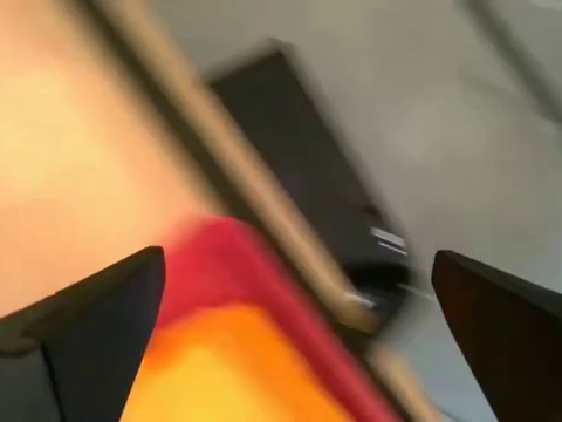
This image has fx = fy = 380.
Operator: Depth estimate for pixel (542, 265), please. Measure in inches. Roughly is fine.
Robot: The depth is 12 in.
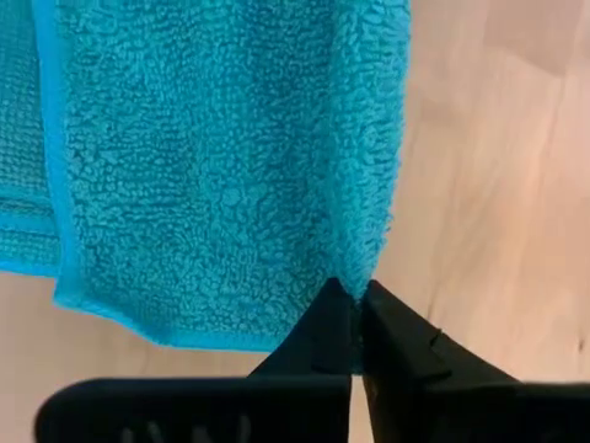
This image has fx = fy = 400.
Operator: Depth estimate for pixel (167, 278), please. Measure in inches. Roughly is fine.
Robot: The depth is 5 in.
